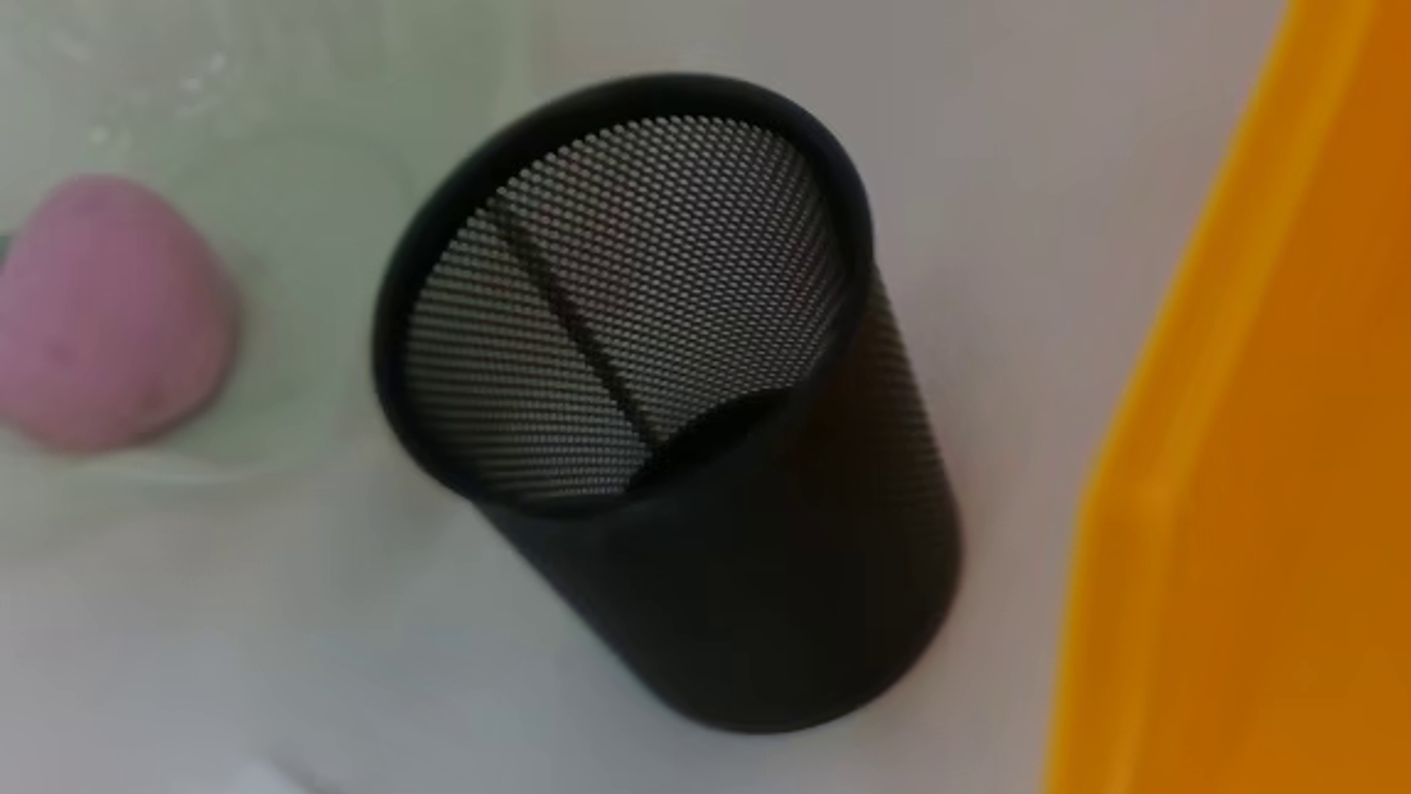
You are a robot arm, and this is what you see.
Prompt: Report the longest visible dimension of the pen holder. Report lengths in centimeters.
Response: About 12.4 cm, I think.

Prompt: Can you tell whether the pen holder is broader than 20 cm?
Response: No

Prompt: need distance the open yellow bin at (1377,492) to the pen holder at (716,470)
Report lengths in centimeters.
Response: Somewhere around 14.7 cm.

